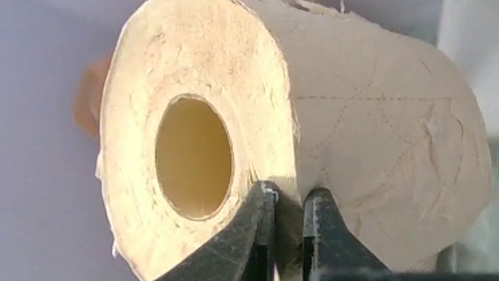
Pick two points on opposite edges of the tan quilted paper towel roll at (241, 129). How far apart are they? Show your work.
Physical size: about 14.8 cm
Edge pixels: (100, 136), (482, 118)
Apparent size = sqrt((482 - 100)^2 + (136 - 118)^2) = 382 px
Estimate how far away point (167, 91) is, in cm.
17.5
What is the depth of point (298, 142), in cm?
13.7
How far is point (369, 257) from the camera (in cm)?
9.2
